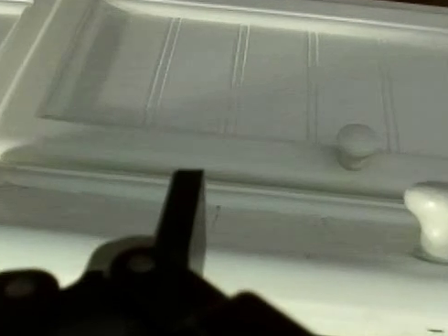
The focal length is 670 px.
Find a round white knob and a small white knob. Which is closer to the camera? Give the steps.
Round white knob: at (446, 205), depth ≈ 23.4 cm
Small white knob: at (357, 139), depth ≈ 39.4 cm
Depths: 23.4 < 39.4
Closer: round white knob
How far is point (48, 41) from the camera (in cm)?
46.2
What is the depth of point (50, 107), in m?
0.421
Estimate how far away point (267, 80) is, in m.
0.457
